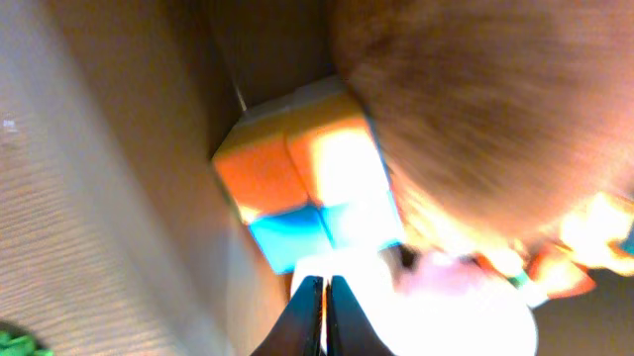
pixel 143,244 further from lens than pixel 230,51 Yes
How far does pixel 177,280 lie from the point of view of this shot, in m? 0.190 meters
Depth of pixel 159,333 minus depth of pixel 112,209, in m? 0.039 meters
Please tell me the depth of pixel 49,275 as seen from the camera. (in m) 0.188 meters
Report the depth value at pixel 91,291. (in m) 0.193 meters
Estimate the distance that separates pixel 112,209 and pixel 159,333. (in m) 0.094 meters
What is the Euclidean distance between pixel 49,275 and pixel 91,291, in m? 0.025 meters
